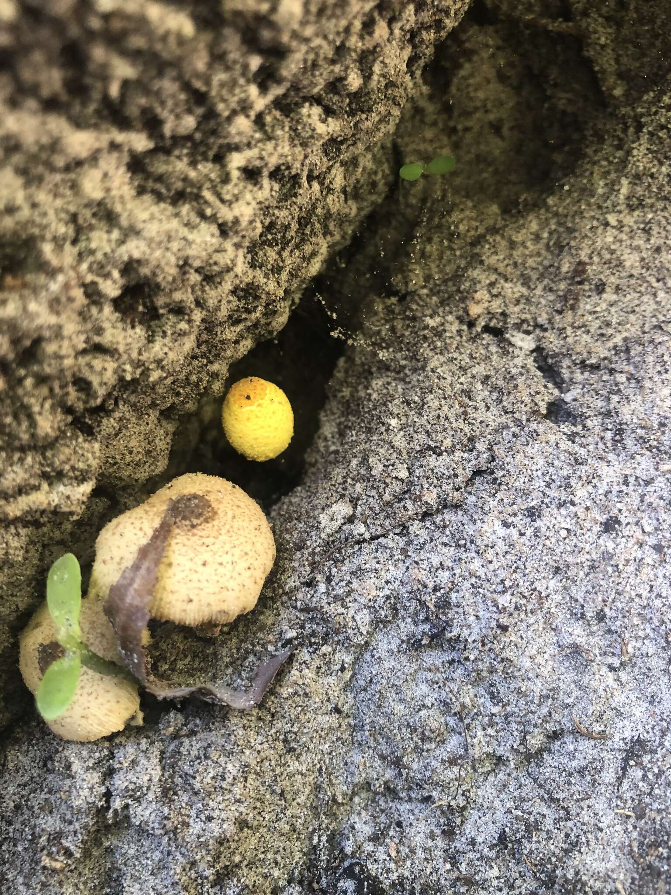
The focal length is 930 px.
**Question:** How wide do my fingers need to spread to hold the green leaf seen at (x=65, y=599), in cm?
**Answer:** 0.4 cm.

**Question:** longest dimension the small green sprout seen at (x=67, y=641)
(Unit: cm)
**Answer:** 2.1 cm.

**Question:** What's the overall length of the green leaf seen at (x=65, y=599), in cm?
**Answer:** 1.2 cm.

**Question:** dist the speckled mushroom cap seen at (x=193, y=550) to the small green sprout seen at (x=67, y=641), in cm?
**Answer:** 2.0 cm.

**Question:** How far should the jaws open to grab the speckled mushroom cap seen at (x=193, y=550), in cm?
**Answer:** 2.4 cm.

